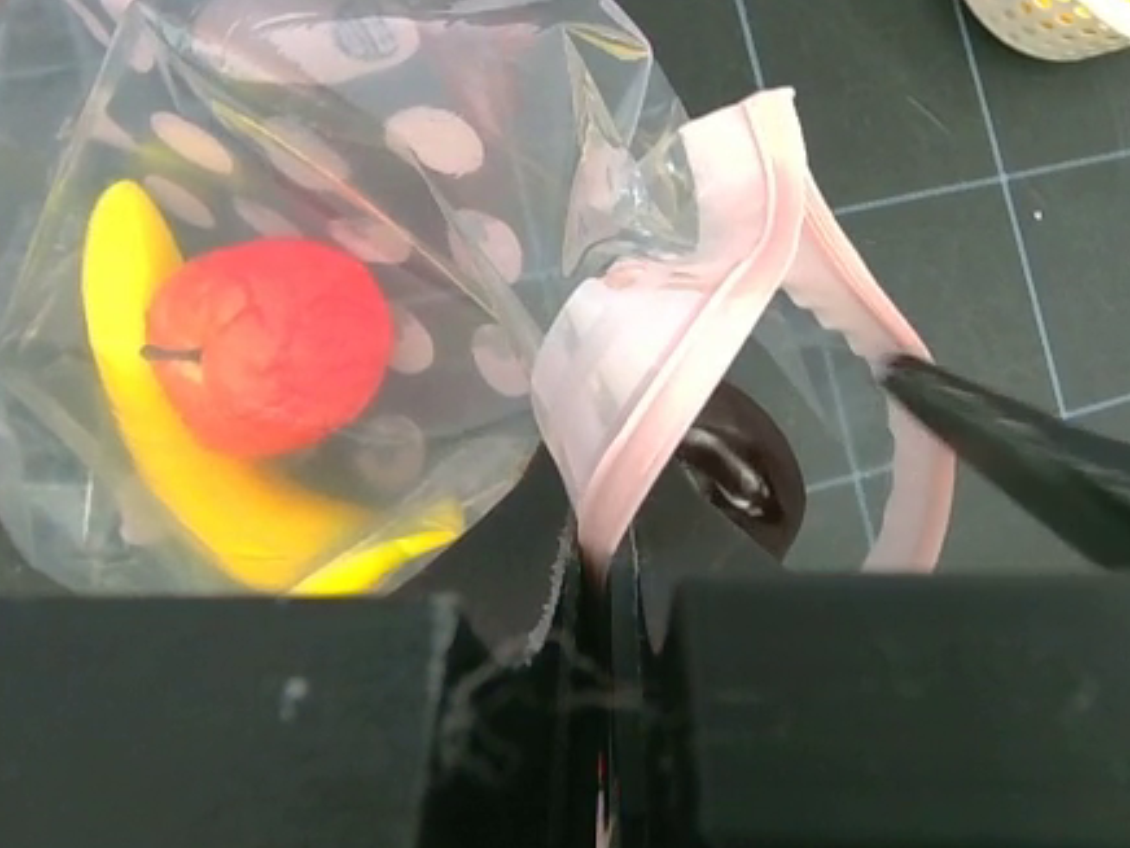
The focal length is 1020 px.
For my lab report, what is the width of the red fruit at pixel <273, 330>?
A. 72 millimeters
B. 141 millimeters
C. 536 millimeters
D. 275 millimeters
A. 72 millimeters
